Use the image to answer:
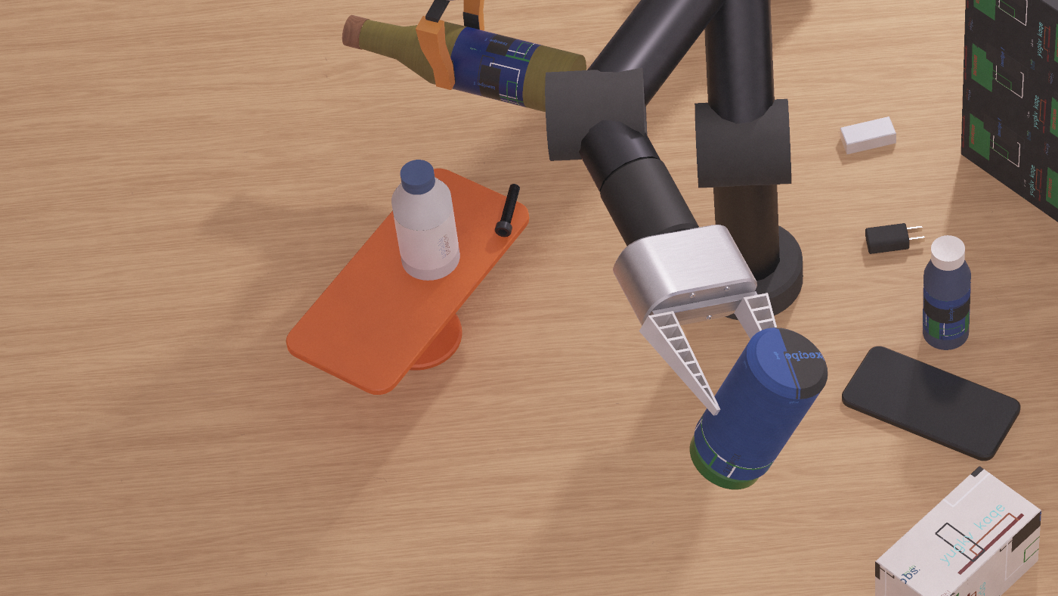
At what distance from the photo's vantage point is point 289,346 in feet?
9.98

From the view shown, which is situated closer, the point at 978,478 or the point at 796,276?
the point at 978,478

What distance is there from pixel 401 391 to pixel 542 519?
198 mm

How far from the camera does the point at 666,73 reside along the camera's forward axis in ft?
9.50

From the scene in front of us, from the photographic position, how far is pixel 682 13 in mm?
2896

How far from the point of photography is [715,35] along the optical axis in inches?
116.64

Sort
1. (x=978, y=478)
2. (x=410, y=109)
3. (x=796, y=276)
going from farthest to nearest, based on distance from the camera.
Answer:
(x=410, y=109) → (x=796, y=276) → (x=978, y=478)

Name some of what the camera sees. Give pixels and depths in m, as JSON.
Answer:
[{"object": "block", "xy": [867, 135], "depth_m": 3.240}, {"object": "bottle", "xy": [946, 295], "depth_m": 3.031}]

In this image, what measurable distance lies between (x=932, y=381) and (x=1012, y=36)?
1.043 feet

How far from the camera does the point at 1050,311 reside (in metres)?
3.11

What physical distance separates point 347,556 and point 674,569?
291 millimetres

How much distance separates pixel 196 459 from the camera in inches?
121.39

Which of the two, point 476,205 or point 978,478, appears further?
point 476,205

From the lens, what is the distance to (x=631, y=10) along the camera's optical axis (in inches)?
133.39

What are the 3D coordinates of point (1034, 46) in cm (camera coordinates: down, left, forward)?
(-22.4, -45.1, 302.9)

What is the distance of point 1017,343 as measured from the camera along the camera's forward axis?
10.143 ft

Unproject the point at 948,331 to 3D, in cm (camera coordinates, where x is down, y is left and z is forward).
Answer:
(3.0, -37.9, 307.1)

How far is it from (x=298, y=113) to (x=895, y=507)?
2.448ft
